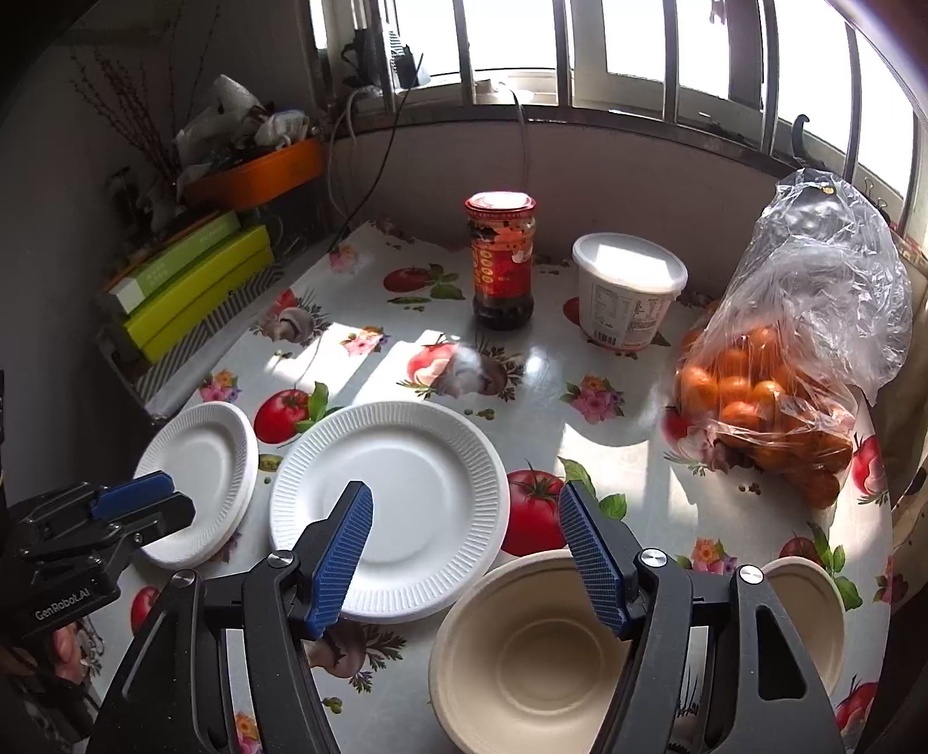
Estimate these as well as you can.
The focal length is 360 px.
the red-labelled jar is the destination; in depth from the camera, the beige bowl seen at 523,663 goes farther
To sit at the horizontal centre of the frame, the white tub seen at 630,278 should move left.
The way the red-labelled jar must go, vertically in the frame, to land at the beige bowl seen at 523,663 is down.
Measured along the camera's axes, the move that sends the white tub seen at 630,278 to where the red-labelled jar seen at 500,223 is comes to 4 inches left, 2 inches up and 0 inches forward.
